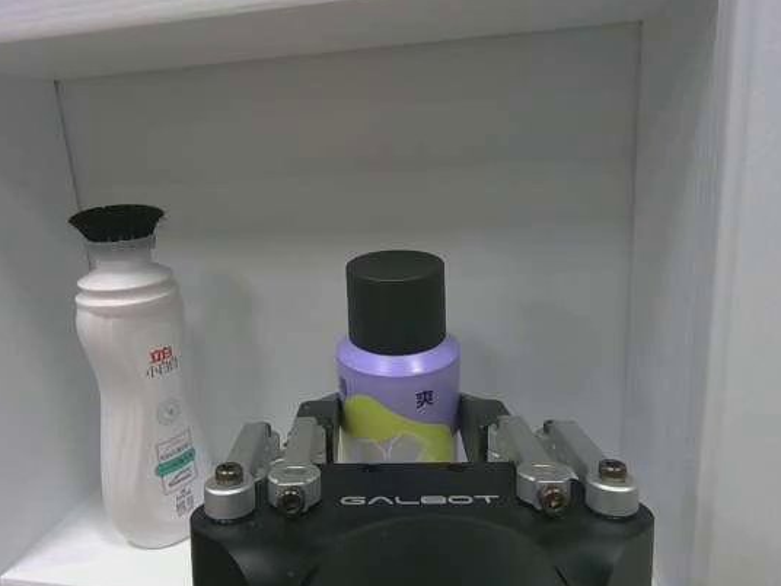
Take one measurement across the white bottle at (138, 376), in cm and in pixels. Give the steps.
True size ≈ 14.8 cm
Edges: (111, 206), (166, 546)
Apparent size = √((166 − 111)² + (546 − 206)²) = 344 px
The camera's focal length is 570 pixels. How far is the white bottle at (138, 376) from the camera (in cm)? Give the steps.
Distance from the camera = focal length × true size / apparent size = 570 × 14.8 / 344 = 24.5 cm
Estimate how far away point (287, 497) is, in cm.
12.4
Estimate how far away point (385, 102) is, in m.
0.249
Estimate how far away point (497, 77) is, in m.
0.237
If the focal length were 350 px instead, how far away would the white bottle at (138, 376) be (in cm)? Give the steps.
Distance from the camera = focal length × true size / apparent size = 350 × 14.8 / 344 = 15.1 cm
